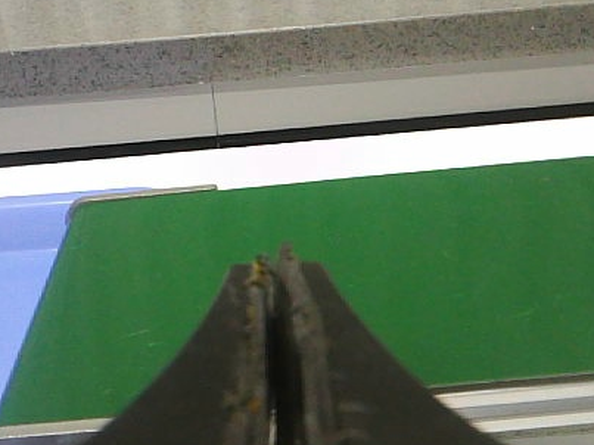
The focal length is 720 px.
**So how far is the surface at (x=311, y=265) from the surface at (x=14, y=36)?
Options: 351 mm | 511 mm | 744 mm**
511 mm

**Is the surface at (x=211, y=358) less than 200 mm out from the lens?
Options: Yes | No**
Yes

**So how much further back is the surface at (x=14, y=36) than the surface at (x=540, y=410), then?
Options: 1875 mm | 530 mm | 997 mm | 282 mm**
282 mm

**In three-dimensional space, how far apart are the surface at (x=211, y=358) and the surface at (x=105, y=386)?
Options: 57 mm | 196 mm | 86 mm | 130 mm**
196 mm

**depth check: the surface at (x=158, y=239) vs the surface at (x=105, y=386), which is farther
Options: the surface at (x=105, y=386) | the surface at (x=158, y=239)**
the surface at (x=158, y=239)

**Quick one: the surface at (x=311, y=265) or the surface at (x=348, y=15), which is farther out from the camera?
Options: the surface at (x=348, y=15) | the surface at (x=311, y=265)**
the surface at (x=348, y=15)

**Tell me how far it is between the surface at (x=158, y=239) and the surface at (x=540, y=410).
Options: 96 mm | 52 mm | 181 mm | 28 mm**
181 mm

